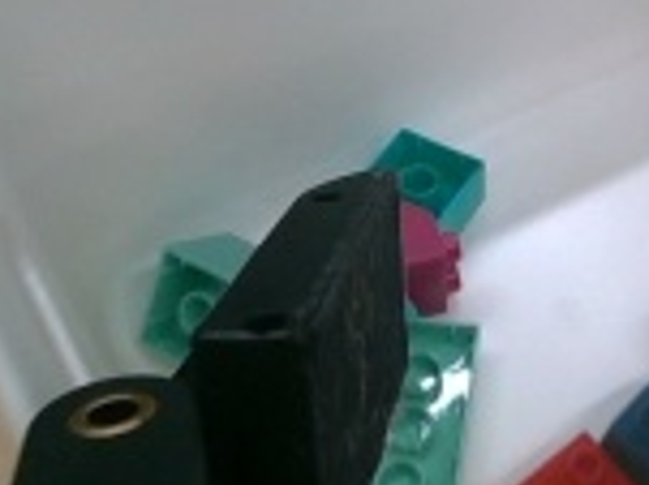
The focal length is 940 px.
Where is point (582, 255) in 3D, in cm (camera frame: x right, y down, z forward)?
(8.5, 0.5, 30.1)

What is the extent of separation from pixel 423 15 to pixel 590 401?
128 mm

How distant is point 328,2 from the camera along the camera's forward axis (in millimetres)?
263

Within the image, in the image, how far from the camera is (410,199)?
0.293 meters

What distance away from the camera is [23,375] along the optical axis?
14.6 centimetres

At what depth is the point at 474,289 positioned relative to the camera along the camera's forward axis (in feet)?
0.976

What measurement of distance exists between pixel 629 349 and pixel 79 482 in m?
0.242

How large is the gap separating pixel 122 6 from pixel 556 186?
154 mm

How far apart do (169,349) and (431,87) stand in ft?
0.378

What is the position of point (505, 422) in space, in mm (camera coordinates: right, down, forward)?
(53, 53, 273)

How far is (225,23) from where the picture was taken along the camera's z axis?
0.252m

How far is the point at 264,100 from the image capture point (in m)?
0.280

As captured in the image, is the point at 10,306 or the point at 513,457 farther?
the point at 513,457

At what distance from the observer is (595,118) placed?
0.327 m

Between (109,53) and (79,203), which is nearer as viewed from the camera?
(109,53)

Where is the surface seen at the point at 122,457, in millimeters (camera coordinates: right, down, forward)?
(-13, 14, 69)

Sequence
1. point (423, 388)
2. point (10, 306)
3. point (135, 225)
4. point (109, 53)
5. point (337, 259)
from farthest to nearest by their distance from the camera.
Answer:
1. point (135, 225)
2. point (423, 388)
3. point (109, 53)
4. point (10, 306)
5. point (337, 259)

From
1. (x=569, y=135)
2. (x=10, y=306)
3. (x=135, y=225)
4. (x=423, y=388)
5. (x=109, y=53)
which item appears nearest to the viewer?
(x=10, y=306)

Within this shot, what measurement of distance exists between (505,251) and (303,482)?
0.236 meters

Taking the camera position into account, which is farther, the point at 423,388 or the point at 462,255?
the point at 462,255

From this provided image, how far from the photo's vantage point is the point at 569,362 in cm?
28.2

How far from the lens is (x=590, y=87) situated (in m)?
0.333

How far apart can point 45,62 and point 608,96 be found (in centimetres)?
19.3
